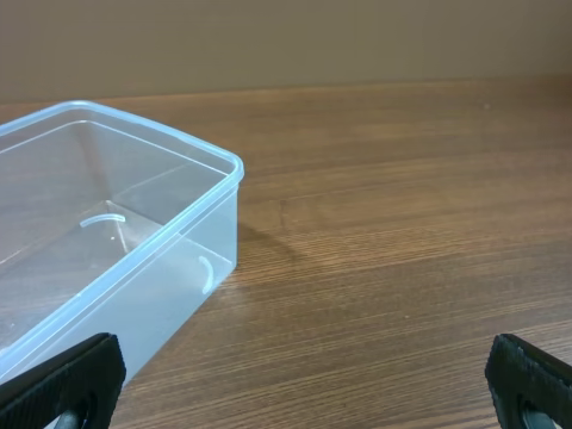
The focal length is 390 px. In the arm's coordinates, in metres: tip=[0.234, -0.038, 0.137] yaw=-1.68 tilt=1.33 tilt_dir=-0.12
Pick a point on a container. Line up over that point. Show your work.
Container: pixel (81, 198)
Spot straight below the gripper: below the picture
Gap right in the picture ≈ -0.204 m
Gap up in the picture ≈ 0.232 m
Picture right, in the arm's axes = (cos(yaw), sin(yaw)) = (cos(-1.68), sin(-1.68)) = (-0.109, -0.994)
Picture up, in the arm's axes = (-sin(yaw), cos(yaw)) = (0.994, -0.109)
Move = gap right · picture right + gap up · picture up = -0.204 · (-0.109, -0.994) + 0.232 · (0.994, -0.109) = (0.253, 0.177) m
New position = tip + move = (0.234, -0.038) + (0.253, 0.177) = (0.487, 0.139) m
Distance to move = √(0.253² + 0.177²) = 0.309 m
Lined up to begin with (within 0.02 m)? 0.309 ≥ 0.02, so no
